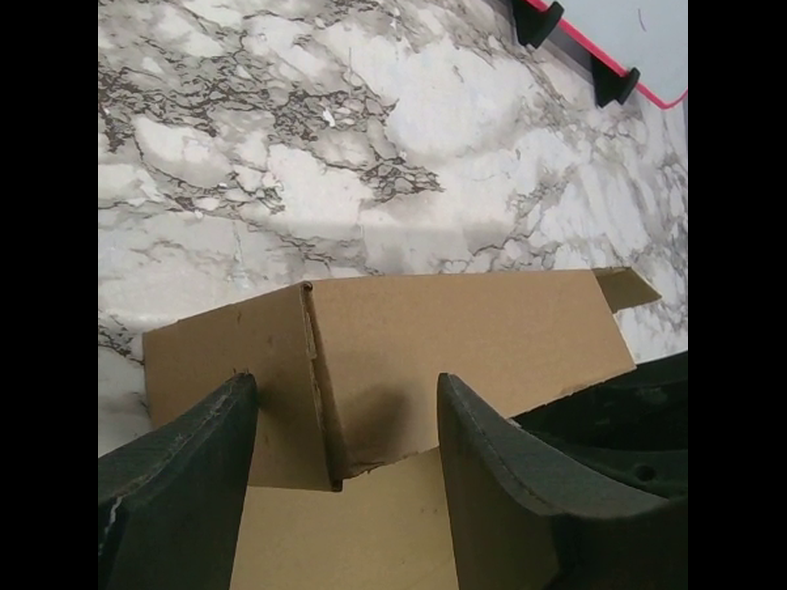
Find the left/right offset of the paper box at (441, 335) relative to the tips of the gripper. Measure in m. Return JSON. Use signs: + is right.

{"right_m": 0.028}

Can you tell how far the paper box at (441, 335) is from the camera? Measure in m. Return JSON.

{"answer_m": 0.171}

